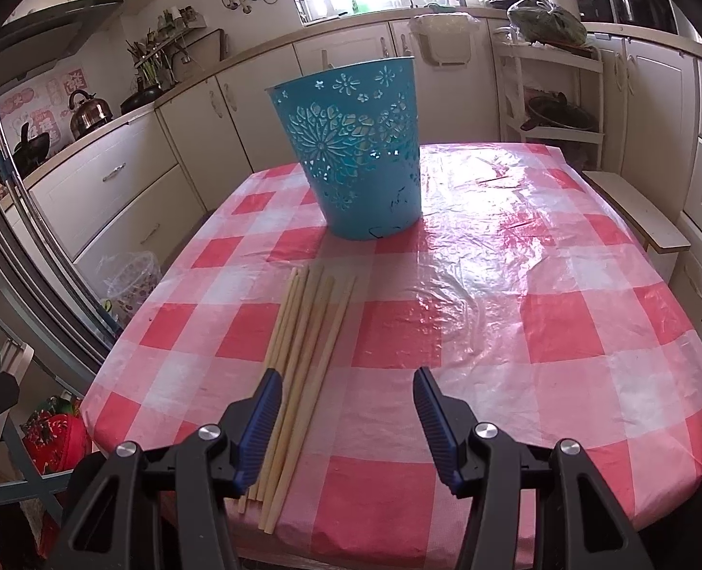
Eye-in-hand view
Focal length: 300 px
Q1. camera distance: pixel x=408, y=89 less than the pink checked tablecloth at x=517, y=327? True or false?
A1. False.

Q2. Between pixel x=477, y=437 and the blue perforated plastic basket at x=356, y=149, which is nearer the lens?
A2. Pixel x=477, y=437 is the nearer one.

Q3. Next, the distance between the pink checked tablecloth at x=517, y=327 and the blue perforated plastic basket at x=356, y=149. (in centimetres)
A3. Roughly 17.0 cm.

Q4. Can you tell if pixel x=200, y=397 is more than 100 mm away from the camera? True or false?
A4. True.

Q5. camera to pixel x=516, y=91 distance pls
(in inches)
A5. 29.0 in or so.

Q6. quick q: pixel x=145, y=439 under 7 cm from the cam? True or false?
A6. False.

